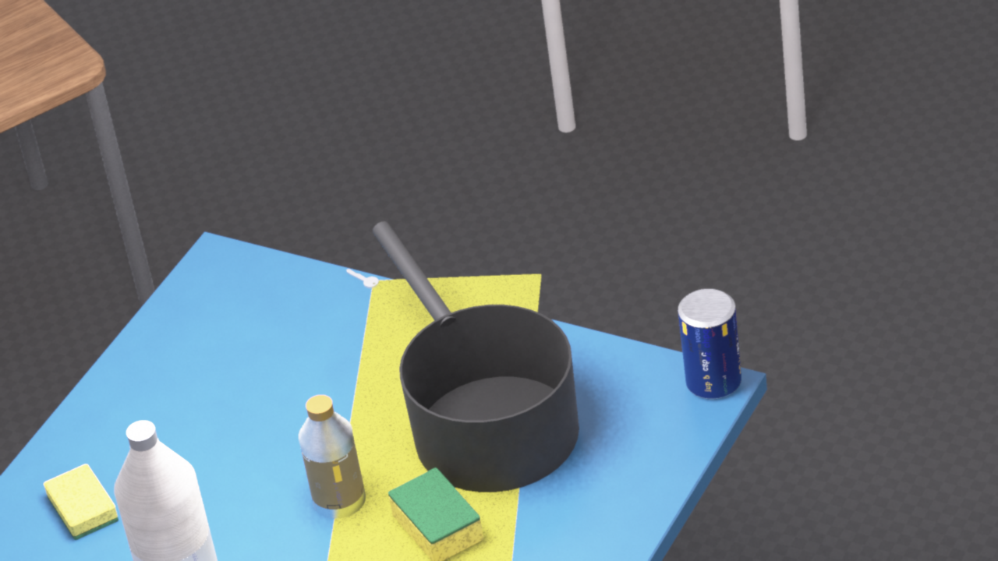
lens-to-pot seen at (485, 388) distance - 3.67 m
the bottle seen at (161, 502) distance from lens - 3.24 m
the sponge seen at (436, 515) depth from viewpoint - 3.47 m
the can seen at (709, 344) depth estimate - 3.55 m
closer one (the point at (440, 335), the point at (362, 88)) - the point at (440, 335)
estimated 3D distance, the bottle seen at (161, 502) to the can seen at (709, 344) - 0.69 m
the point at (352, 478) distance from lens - 3.51 m
